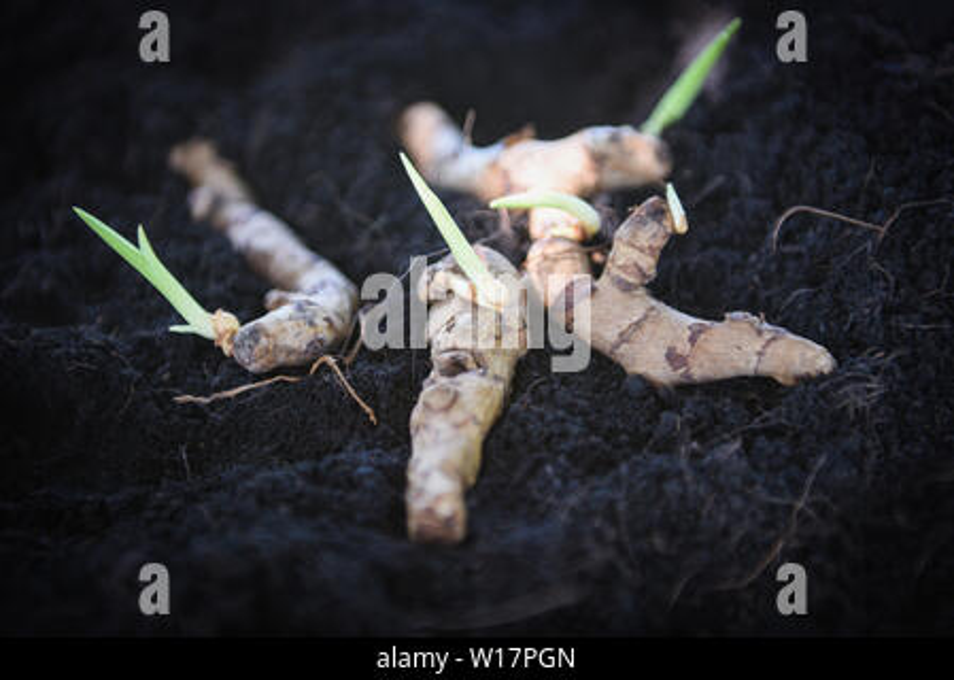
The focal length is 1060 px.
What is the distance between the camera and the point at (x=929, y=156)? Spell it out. twenty-seven centimetres
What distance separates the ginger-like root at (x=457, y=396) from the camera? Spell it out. twenty-four centimetres
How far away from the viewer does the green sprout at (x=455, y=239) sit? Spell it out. twenty-five centimetres
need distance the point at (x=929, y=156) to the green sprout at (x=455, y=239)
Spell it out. thirteen centimetres
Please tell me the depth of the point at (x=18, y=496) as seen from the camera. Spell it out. twenty-five centimetres
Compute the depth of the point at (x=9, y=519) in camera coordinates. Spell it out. twenty-four centimetres
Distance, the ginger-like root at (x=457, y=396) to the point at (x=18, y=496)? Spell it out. eleven centimetres
